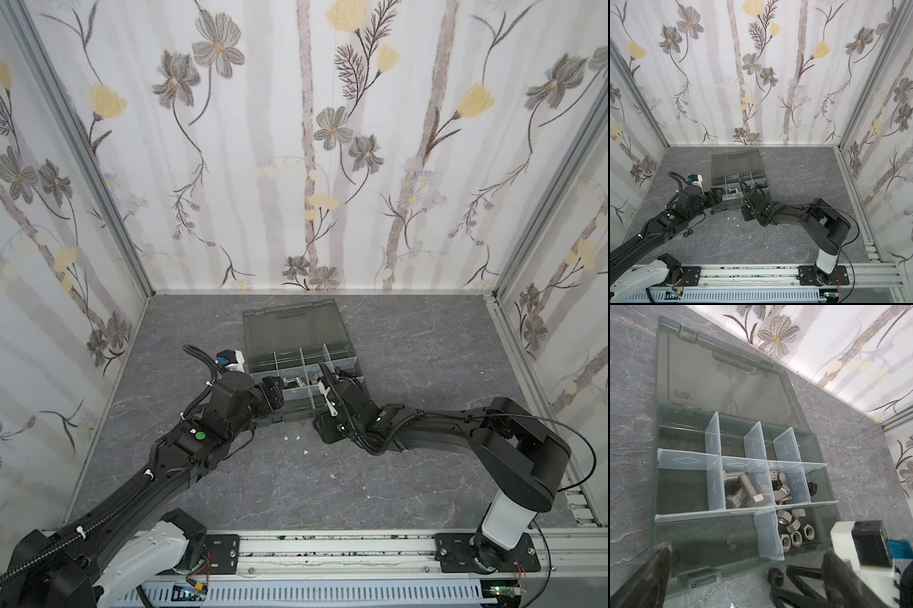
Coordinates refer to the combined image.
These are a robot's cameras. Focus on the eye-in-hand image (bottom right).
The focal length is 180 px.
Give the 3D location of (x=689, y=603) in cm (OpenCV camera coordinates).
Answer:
(-8.3, 15.7, 20.2)

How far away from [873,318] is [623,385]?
1.888 feet

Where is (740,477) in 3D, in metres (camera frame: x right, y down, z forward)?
(-0.033, 0.029, 0.274)

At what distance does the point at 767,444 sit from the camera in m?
0.36

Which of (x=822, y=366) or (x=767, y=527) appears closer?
(x=767, y=527)

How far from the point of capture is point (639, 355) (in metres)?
0.27

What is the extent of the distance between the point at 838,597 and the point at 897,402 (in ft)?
2.75

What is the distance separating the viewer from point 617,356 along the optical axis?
0.824 feet

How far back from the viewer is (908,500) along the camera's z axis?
2.312 feet

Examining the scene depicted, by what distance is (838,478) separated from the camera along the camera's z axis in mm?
457

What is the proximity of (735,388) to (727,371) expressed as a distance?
3.8 cm

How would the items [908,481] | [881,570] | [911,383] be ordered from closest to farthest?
[881,570] → [911,383] → [908,481]

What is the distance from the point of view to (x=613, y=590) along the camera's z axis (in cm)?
17.0

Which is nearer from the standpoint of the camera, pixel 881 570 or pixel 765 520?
pixel 881 570

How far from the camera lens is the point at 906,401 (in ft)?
2.39

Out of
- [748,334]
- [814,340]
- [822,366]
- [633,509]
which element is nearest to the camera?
[633,509]

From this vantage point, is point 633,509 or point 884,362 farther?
point 884,362

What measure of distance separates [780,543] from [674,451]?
166 millimetres

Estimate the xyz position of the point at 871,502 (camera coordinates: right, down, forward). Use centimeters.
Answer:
(28.6, 11.1, 50.5)

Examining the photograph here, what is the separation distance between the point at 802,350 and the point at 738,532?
0.49 meters

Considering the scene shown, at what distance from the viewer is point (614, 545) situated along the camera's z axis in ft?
0.59

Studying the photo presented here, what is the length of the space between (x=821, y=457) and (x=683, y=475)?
25.5 centimetres

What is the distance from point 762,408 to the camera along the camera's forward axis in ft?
1.28
